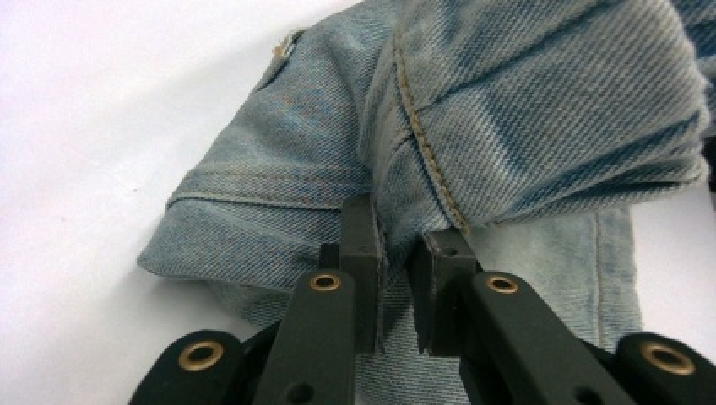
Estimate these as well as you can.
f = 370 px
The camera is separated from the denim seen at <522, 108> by 73 mm.
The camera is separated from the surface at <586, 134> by 70 mm.
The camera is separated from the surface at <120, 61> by 201 mm.
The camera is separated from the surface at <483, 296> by 67 mm.
